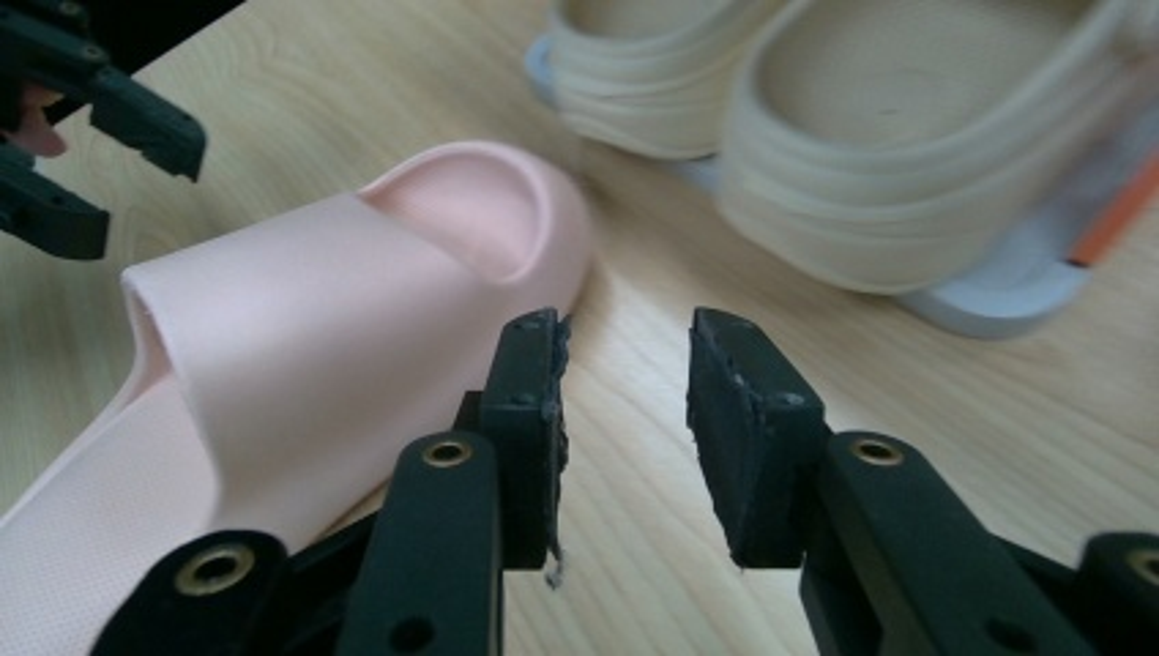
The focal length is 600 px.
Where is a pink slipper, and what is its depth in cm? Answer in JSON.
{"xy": [321, 321], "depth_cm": 16.7}
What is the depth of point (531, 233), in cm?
20.3
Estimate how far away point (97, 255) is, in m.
0.19
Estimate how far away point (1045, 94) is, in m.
0.14
